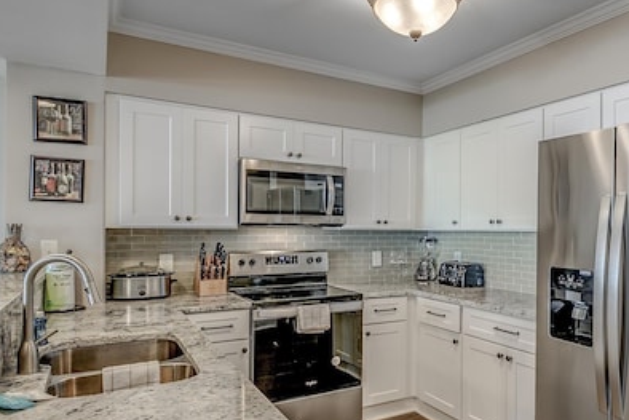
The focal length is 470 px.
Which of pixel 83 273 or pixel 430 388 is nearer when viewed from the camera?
pixel 83 273

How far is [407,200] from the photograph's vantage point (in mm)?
3783

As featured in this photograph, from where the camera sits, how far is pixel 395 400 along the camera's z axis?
3.24 meters

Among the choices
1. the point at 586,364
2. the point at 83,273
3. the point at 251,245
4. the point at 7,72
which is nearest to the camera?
the point at 83,273

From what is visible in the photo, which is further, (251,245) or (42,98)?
(251,245)

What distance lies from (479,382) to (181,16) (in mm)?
2755

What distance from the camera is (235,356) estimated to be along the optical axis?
2787 mm

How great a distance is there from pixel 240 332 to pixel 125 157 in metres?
1.25

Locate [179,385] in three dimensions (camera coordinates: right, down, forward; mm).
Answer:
(-360, 483, 1330)

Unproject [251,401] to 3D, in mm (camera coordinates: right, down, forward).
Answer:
(-154, 486, 1201)

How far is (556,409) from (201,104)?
2682 mm

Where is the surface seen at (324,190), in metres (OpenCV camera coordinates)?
(0.09, -0.13, 3.32)

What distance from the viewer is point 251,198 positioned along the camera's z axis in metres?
3.16

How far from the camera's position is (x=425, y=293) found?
126 inches

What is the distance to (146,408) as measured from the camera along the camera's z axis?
118 centimetres

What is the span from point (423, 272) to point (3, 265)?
280 cm

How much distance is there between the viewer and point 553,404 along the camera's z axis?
1954 millimetres

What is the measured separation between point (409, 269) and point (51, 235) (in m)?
2.60

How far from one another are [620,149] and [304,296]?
2.08 meters

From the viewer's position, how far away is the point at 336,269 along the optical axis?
3.75 metres

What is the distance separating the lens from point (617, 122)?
2.31m

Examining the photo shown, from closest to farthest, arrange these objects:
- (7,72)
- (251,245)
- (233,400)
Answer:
(233,400) → (7,72) → (251,245)

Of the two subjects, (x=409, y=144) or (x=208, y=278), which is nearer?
(x=208, y=278)
